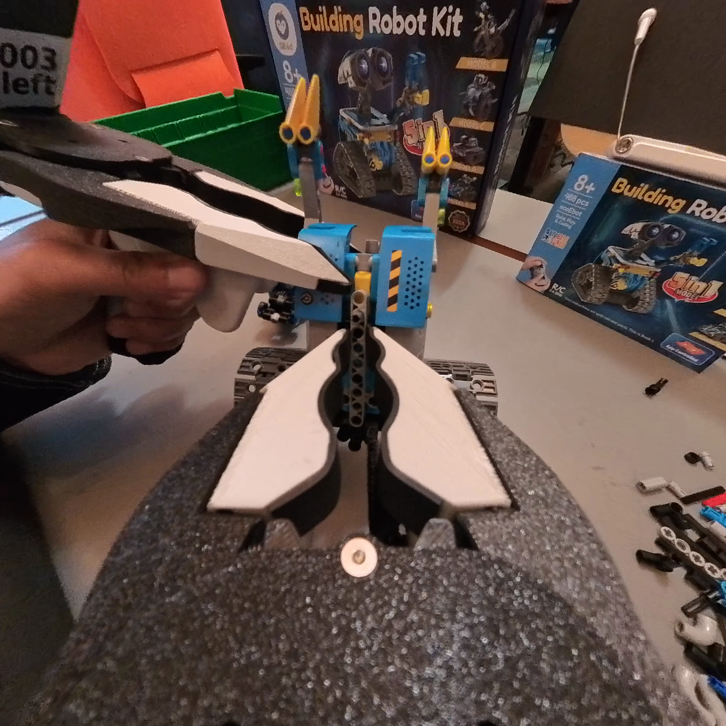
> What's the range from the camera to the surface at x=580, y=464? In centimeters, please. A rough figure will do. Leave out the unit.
22
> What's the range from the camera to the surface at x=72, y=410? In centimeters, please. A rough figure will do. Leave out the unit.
26
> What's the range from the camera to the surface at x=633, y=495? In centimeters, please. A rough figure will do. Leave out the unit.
21
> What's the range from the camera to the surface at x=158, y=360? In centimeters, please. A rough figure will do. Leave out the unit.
21
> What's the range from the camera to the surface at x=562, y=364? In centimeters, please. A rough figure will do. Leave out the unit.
28
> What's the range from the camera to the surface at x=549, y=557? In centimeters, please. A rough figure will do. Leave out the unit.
6
